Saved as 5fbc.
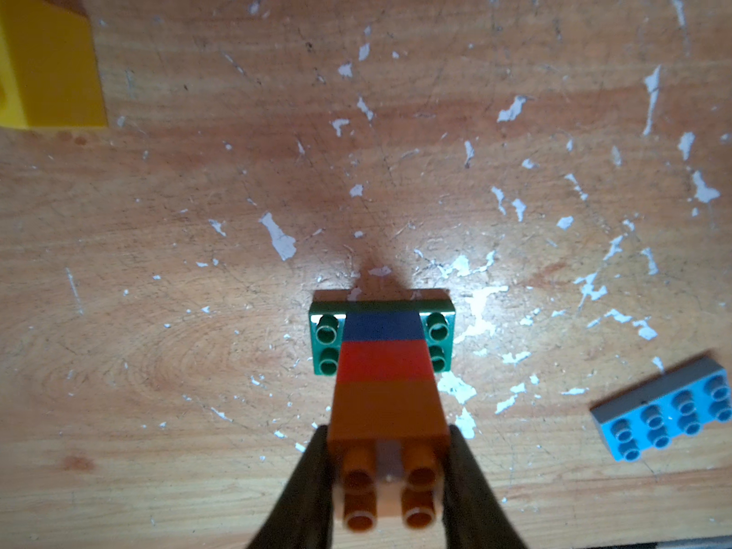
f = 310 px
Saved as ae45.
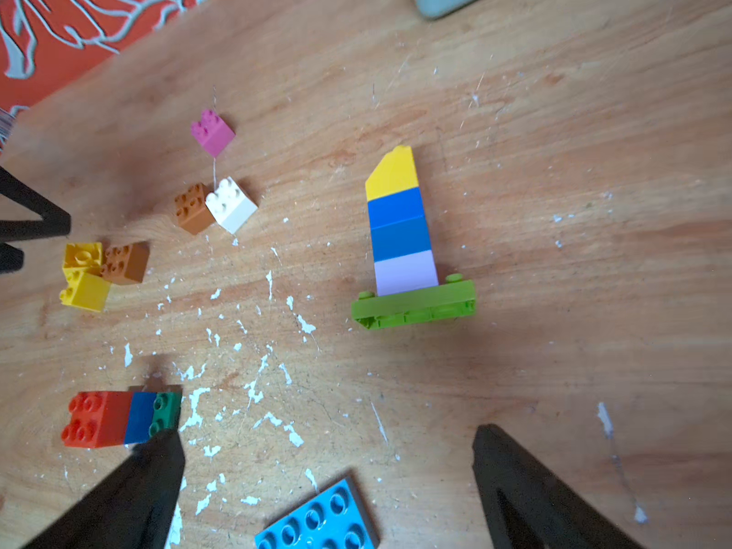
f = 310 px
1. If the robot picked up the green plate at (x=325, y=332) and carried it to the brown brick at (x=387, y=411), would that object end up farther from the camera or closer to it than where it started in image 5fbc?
Closer.
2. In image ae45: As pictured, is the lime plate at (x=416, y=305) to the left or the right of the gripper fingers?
Right.
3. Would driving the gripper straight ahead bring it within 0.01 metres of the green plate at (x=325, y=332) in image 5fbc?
No.
